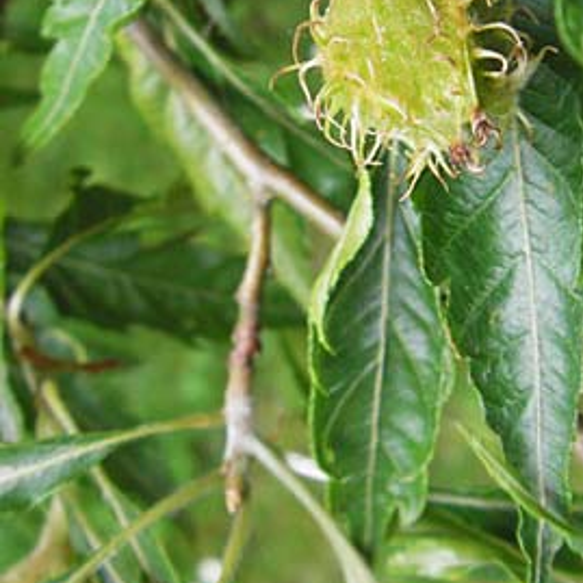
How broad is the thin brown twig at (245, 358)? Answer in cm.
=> 0.3
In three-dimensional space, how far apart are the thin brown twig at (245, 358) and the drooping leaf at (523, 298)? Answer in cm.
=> 4.8
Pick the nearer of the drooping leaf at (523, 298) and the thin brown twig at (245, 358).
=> drooping leaf
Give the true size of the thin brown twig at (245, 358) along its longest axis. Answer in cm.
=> 3.7
